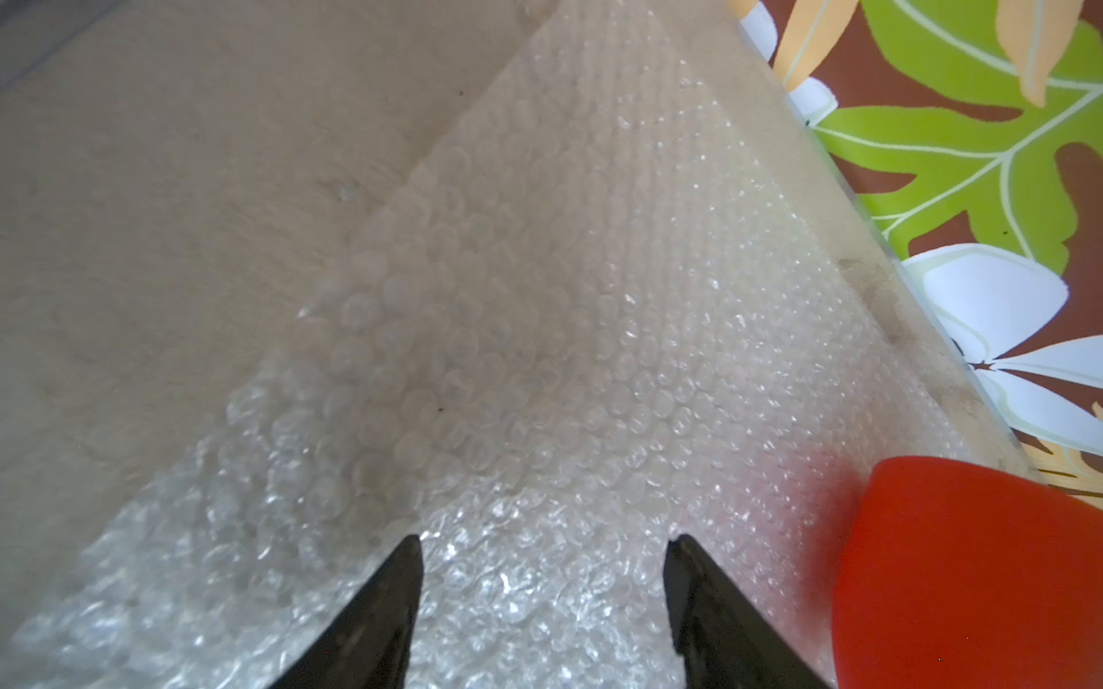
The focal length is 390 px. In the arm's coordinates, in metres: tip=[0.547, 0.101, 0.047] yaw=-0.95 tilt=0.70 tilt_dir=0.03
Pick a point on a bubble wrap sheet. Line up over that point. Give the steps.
Bubble wrap sheet: pixel (587, 362)
Spot straight below the gripper: (514, 524)
Error right in the image ~ 0.025 m
Error up in the image ~ 0.046 m
Image right, in the arm's axes = (cos(yaw), sin(yaw)) = (cos(-0.95), sin(-0.95)) = (0.582, -0.813)
Image up, in the arm's axes = (-sin(yaw), cos(yaw)) = (0.813, 0.582)
Move = error right * image right + error up * image up = 0.025 * (0.582, -0.813) + 0.046 * (0.813, 0.582) = (0.052, 0.006) m
Target = tip + move = (0.547, 0.101) + (0.052, 0.006) = (0.599, 0.107) m
Length of the move = sqrt(0.052**2 + 0.006**2) = 0.052 m
Lined up already (within 0.02 m)? 0.052 >= 0.02, so no
